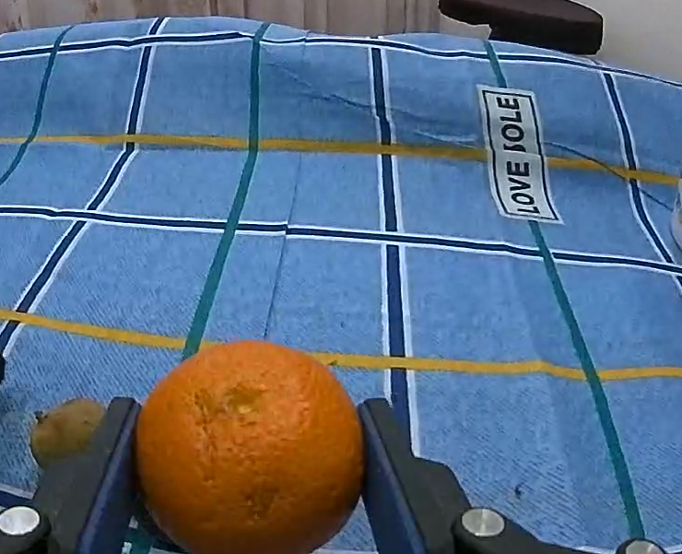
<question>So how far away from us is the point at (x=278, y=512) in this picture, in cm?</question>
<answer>Depth: 9.3 cm.</answer>
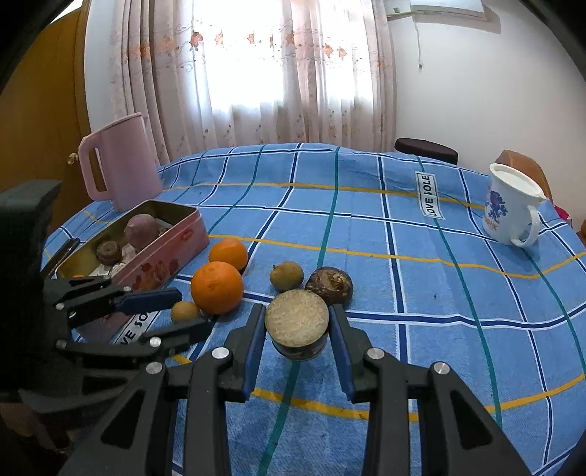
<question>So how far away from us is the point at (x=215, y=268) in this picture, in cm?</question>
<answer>Depth: 17.9 cm.</answer>
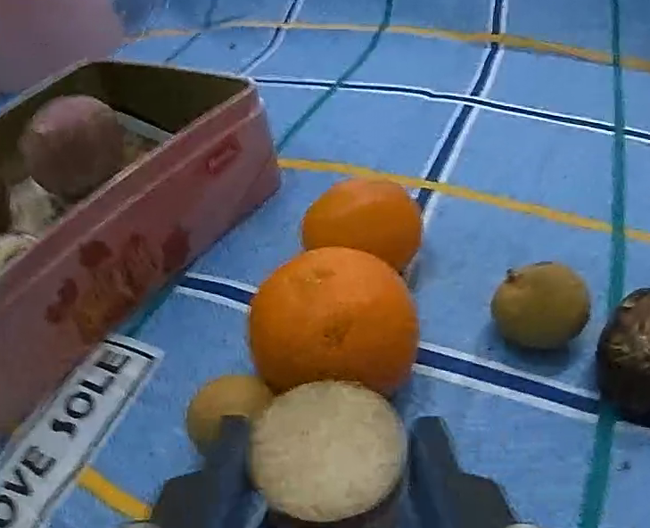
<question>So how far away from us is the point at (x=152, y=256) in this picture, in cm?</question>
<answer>Depth: 19.1 cm.</answer>
